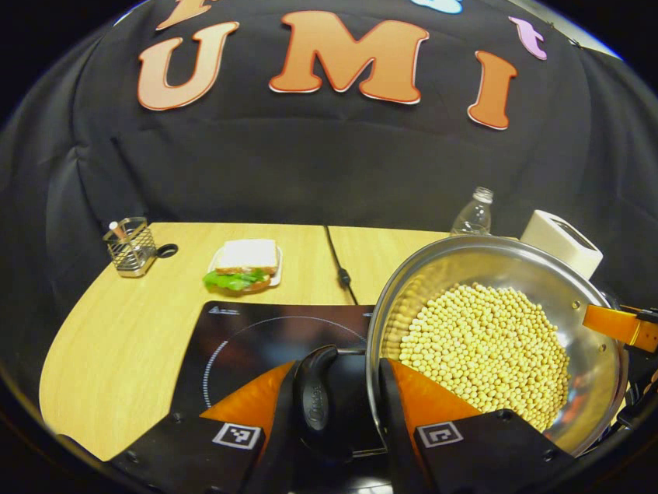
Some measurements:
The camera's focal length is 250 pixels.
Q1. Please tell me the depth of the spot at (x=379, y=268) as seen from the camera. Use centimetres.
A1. 49.5 centimetres

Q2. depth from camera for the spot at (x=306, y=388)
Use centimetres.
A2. 10.3 centimetres

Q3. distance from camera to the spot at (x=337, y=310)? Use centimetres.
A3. 32.3 centimetres

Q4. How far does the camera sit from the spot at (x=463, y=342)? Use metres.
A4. 0.184 metres

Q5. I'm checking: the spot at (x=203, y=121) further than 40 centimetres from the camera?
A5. yes

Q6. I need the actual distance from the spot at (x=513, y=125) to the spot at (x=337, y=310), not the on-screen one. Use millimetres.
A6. 819 millimetres

